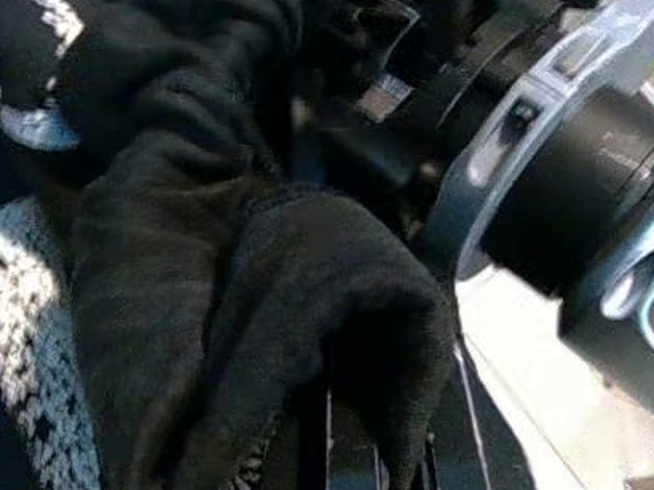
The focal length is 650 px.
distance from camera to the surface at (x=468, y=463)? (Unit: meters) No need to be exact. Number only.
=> 0.07
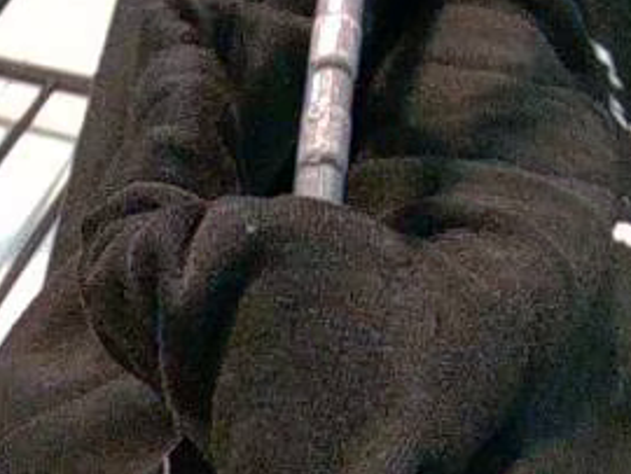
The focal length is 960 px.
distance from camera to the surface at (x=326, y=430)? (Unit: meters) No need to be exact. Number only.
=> 0.08
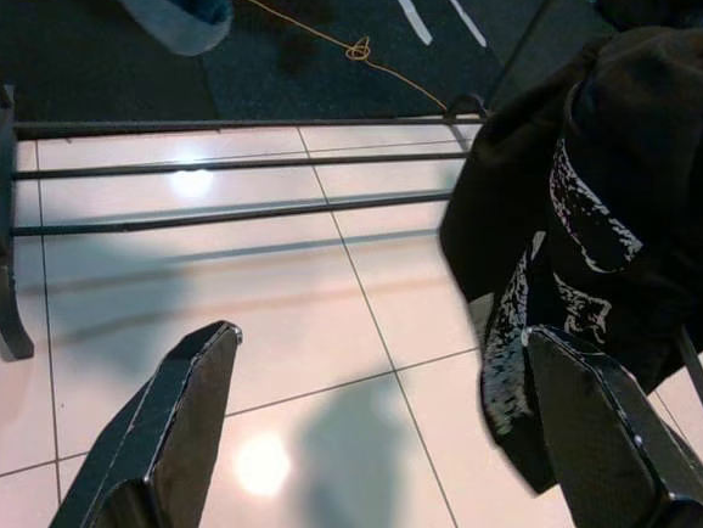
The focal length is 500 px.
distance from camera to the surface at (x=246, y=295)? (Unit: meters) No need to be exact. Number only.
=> 0.92
